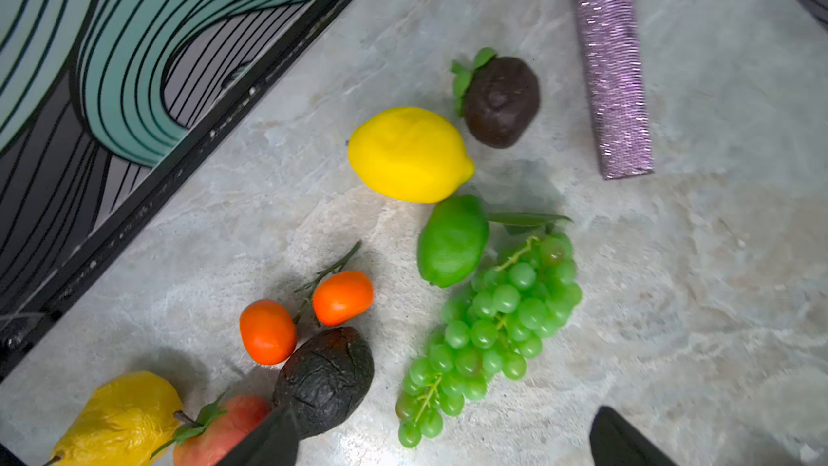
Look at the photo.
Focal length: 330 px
Question: What 3D move in camera directions (left/right, up/down, forward/back) takes the mangosteen at (501, 102) to the position of the sparkly tube at (610, 58)?
1. 9 cm to the right, then 4 cm up, then 3 cm forward 2. 9 cm to the left, then 4 cm down, then 3 cm forward 3. 9 cm to the left, then 4 cm up, then 3 cm forward 4. 9 cm to the right, then 4 cm down, then 3 cm forward
Answer: 1

Question: Is the width of the lemon over 3 cm?
1. No 2. Yes
Answer: 2

Question: Please say whether the sparkly tube appears left or right of the lemon in the photo.
1. left 2. right
Answer: 2

Question: In the frame, which way do you look from the lemon to find the sparkly tube: down or up?
1. up 2. down
Answer: 1

